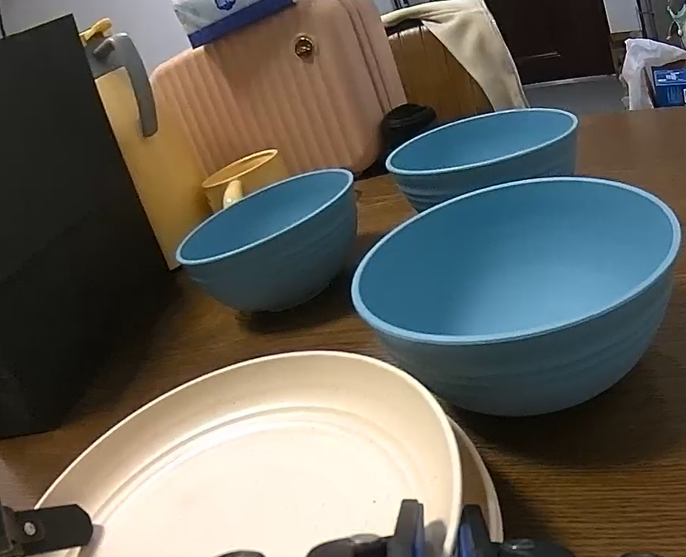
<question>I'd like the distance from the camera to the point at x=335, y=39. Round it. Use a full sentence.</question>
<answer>From the viewpoint of this photo, the point at x=335, y=39 is 61 cm away.</answer>
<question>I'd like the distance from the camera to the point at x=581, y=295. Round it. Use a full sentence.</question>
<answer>From the viewpoint of this photo, the point at x=581, y=295 is 28 cm away.</answer>
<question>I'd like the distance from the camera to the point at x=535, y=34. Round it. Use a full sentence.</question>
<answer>From the viewpoint of this photo, the point at x=535, y=34 is 443 cm away.</answer>
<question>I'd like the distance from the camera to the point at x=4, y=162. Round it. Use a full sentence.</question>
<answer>From the viewpoint of this photo, the point at x=4, y=162 is 43 cm away.</answer>
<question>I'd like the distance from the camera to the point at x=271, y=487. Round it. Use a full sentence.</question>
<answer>From the viewpoint of this photo, the point at x=271, y=487 is 20 cm away.</answer>
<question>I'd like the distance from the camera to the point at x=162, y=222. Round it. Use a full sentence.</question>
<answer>From the viewpoint of this photo, the point at x=162, y=222 is 64 cm away.</answer>
